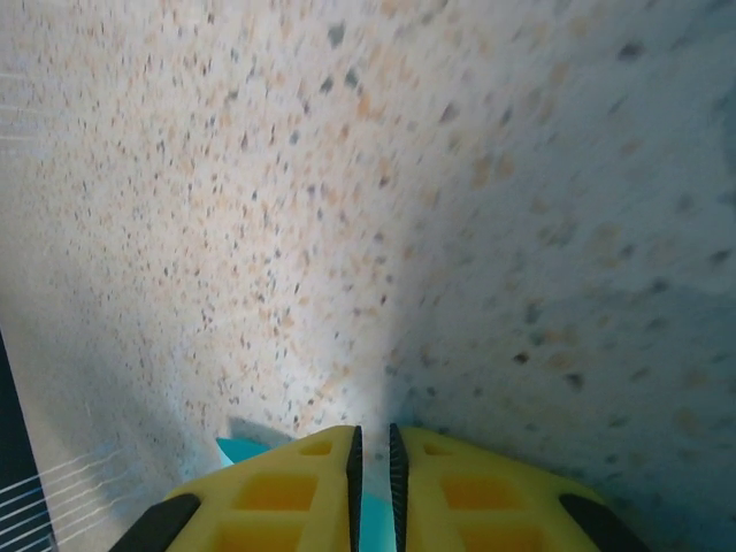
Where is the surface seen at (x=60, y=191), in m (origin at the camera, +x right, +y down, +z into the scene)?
(-0.162, -0.047, 0.233)

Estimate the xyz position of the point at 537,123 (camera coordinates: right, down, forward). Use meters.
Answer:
(0.023, -0.022, 0.062)

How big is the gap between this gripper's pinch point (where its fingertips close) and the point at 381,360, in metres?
0.018

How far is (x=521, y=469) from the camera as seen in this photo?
69 mm

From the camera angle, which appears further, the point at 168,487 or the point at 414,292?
the point at 168,487

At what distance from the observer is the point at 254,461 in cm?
7.3

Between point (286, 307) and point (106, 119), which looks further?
point (106, 119)

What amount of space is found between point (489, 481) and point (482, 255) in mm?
35

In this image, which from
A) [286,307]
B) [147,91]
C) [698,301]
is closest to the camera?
[698,301]

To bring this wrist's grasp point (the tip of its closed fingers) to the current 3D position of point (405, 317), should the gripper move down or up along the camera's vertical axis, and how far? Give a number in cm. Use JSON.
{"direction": "up", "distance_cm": 2.7}

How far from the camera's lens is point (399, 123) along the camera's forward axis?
0.256ft

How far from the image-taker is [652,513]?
63 millimetres

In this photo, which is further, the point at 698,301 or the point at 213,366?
the point at 213,366

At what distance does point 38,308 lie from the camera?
0.343 m

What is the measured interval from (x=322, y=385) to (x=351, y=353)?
0.051 feet

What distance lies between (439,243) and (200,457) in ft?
0.477

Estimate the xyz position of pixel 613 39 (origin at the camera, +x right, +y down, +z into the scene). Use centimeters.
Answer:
(3.0, -2.9, 5.4)

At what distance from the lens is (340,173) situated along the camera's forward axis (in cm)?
9.0

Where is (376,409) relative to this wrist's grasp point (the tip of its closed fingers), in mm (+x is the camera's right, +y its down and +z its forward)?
(0, -6, 5)

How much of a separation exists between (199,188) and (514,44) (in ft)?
0.324

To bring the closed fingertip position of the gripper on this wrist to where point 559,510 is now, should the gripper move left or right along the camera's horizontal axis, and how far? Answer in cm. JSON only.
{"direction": "right", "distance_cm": 2.3}

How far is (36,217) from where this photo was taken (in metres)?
0.282

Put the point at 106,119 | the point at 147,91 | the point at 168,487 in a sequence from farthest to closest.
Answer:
the point at 168,487 > the point at 106,119 > the point at 147,91

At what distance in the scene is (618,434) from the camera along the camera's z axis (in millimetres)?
64

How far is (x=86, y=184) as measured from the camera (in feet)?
0.661

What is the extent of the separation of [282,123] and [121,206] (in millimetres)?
111

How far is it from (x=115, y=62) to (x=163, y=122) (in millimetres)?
39
